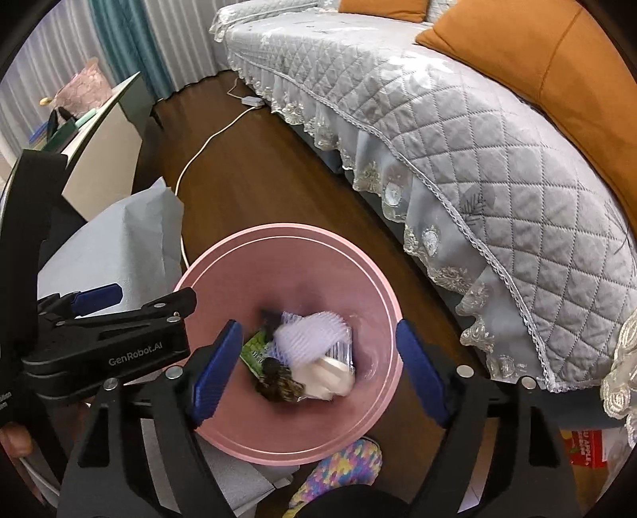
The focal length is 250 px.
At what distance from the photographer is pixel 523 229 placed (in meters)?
0.179

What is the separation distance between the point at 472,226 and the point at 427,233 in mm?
96

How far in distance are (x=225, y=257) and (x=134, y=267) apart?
0.415 feet

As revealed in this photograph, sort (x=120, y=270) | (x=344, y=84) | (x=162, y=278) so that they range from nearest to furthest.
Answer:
(x=120, y=270), (x=162, y=278), (x=344, y=84)

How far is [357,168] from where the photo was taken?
0.428m

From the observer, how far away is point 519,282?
0.207 m

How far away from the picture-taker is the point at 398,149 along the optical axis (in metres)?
0.306

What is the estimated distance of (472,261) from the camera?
278 millimetres

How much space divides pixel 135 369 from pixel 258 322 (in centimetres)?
32.9

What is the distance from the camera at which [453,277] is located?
337 mm

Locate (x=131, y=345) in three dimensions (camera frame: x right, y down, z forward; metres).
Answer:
(-0.081, 0.036, 0.079)

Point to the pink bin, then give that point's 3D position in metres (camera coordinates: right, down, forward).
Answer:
(223, 259), at (-0.114, -0.003, 0.277)

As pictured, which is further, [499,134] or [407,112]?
[407,112]

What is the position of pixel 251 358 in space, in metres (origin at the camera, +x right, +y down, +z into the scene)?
(-0.111, 0.161, 0.375)

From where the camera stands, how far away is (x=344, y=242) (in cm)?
25.3

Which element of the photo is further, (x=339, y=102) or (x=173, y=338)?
(x=339, y=102)

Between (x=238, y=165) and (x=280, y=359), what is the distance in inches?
26.25

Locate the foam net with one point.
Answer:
(309,339)

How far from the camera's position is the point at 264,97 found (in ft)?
2.380
